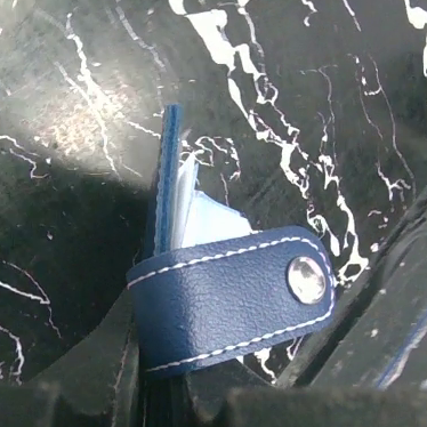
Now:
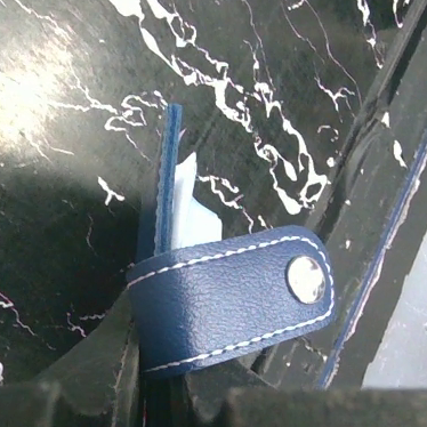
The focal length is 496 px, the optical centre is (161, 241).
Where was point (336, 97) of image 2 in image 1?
[392, 187]
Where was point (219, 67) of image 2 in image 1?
[291, 131]
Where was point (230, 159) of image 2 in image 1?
[281, 219]
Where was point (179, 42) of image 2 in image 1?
[260, 99]
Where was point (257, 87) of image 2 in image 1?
[321, 158]
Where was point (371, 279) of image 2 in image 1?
[391, 374]
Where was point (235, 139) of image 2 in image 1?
[290, 202]
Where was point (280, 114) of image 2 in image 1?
[336, 189]
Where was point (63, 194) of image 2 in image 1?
[121, 210]
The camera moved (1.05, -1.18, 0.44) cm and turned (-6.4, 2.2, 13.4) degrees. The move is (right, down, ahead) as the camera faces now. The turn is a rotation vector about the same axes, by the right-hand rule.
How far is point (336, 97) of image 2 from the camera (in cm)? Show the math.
Same point in image 1: (392, 187)
Lens distortion: small
Without the rotation = (392, 187) rotated by (6.4, -2.2, -13.4) degrees = (349, 81)
Disparity in y = 81 - 97 = -16 px
Pixels from centre = 81 - 241 = -160 px
Depth = (focal length * move down - pixels from centre * move ahead) / disparity = (496 * (-1.18) - (-160) * 0.44) / (-16) = (-585.28 - (-70.4)) / (-16) = -514.88 / (-16) = 32.2 cm
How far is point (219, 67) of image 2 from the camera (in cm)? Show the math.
Same point in image 1: (291, 131)
Lens distortion: small
Without the rotation = (291, 131) rotated by (6.4, -2.2, -13.4) degrees = (239, 47)
Disparity in x = 239 - 219 = 20 px
Pixels from centre = 239 - 161 = 78 px
Depth = (focal length * move right - pixels from centre * move ahead) / disparity = (496 * 1.05 - 78 * 0.44) / 20 = (520.8 - 34.32) / 20 = 486.48 / 20 = 24.3 cm
